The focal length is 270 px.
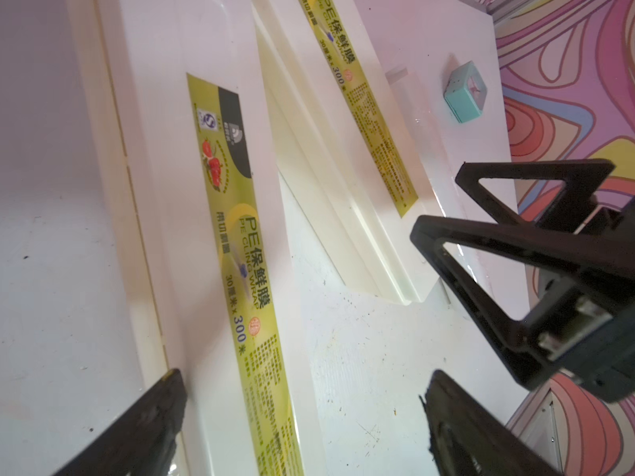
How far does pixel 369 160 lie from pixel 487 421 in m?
0.17

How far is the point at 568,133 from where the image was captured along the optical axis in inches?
20.68

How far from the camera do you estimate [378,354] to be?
0.32m

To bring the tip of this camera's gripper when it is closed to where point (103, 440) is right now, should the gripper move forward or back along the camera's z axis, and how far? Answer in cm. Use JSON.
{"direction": "back", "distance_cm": 3.4}

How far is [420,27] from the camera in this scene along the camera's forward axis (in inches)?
15.40

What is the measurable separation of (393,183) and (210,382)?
0.610 feet

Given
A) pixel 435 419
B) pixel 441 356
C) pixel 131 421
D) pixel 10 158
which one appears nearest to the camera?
pixel 131 421

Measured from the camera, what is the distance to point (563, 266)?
11.8cm

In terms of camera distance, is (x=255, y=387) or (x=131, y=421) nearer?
(x=131, y=421)

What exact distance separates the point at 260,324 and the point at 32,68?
20.4 centimetres

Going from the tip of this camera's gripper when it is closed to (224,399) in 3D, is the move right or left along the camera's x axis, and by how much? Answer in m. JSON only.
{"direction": "left", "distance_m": 0.033}

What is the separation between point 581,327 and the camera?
0.12 metres

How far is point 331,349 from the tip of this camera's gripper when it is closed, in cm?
19.3

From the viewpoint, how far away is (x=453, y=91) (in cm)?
40.7

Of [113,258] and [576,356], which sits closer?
[576,356]

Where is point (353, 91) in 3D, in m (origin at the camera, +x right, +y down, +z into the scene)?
(0.026, -0.105, 0.204)

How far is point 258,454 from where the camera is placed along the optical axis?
120 millimetres

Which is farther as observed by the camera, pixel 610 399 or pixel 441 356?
pixel 441 356

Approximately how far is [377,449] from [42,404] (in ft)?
1.03

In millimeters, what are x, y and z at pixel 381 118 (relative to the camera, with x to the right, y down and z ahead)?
(52, -93, 223)

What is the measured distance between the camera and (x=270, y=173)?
5.82 inches

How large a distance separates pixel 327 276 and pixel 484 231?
0.537 ft

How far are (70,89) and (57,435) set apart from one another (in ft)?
0.67

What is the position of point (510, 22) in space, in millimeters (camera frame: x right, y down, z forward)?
(390, -410, 558)

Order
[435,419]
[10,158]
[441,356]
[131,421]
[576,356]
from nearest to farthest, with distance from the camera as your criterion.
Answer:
[131,421]
[435,419]
[576,356]
[10,158]
[441,356]

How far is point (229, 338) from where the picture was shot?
0.11 m

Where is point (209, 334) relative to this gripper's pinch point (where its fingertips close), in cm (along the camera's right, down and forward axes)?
(-3.8, -1.2, 1.1)
